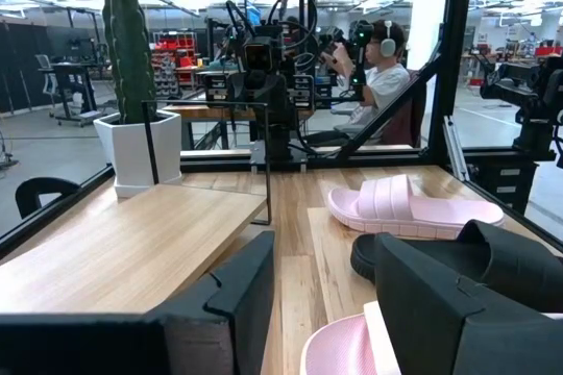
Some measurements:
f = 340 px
- Which direction on screen, down or up, brings the black slide at <553, 282> to the pink slide at <382, 208>?
[A] down
[B] up
- [B]
- Compared to the pink slide at <382, 208>, is the black slide at <553, 282> more to the left or to the right in this photo?
[A] right
[B] left
- [A]
- Does sliding the pink slide at <382, 208> across to the black slide at <553, 282> bring it closer to the camera or take it farther from the camera?
[A] farther
[B] closer
- [B]
